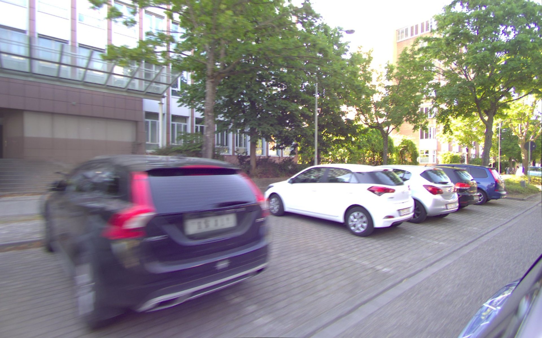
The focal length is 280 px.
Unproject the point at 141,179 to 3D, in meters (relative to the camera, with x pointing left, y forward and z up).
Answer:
(1.06, 2.36, -0.11)

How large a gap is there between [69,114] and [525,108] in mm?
32076

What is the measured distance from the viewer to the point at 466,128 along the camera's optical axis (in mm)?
27084

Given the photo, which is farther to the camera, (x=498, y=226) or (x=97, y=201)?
(x=498, y=226)

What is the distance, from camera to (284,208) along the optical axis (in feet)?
25.1

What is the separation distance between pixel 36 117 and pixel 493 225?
78.6ft

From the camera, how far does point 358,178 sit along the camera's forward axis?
6.09 m

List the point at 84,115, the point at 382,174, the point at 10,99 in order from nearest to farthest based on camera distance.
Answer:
the point at 382,174 → the point at 10,99 → the point at 84,115

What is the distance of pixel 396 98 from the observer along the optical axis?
1543cm

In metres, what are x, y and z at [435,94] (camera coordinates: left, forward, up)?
(-9.49, 15.82, 3.89)

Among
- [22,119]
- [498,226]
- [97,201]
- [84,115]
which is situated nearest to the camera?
[97,201]

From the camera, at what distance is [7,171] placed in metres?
11.6

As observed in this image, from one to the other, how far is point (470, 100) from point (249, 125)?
496 inches

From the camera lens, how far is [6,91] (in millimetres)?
14922

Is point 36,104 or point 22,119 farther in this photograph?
point 22,119

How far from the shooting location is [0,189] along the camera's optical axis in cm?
1062

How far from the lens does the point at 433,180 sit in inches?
283

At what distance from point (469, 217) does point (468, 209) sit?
5.37 feet

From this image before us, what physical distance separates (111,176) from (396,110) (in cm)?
1469

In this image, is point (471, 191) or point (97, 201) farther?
point (471, 191)

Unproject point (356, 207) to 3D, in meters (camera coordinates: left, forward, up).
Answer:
(-1.89, 5.95, -0.86)

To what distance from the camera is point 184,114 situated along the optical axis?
21.2 meters

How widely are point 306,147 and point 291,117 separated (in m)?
8.88
